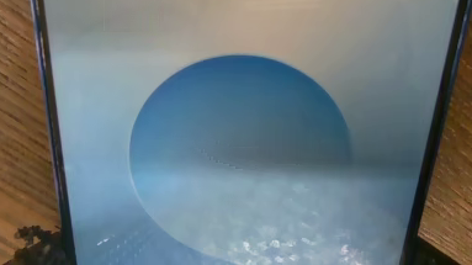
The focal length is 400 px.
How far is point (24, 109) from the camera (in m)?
0.09
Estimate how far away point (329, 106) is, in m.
0.08
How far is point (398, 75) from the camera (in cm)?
7.8
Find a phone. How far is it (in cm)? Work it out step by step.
Pixel: (243, 127)
Opposite edges: (48, 114), (444, 114)
Apparent span = 444 − 48 = 396 px
Real span ≈ 8.0 cm
Depth = focal length × real span / apparent span = 400 × 8.0 / 396 = 8.1 cm
